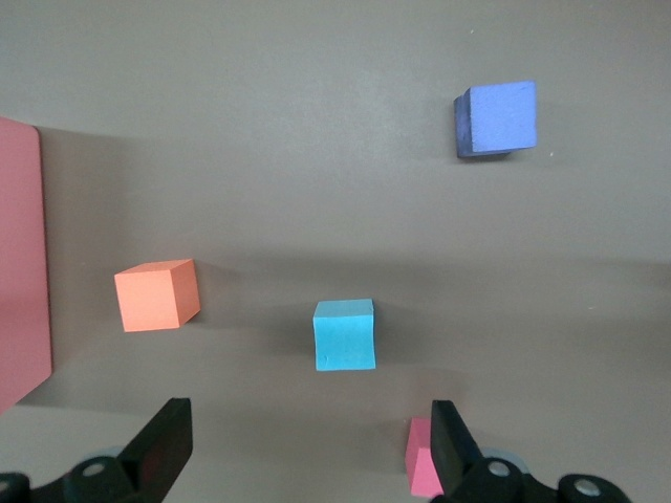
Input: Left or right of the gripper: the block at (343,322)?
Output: right
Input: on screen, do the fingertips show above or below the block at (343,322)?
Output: below
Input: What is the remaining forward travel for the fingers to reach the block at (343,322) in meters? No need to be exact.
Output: 0.24 meters
